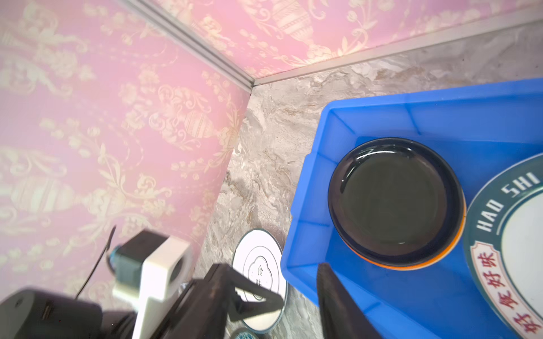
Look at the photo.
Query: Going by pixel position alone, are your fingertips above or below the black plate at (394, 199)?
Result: below
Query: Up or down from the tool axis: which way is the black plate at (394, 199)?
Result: down
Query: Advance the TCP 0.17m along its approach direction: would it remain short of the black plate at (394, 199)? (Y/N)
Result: N
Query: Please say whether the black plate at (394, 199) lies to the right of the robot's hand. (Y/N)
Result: Y
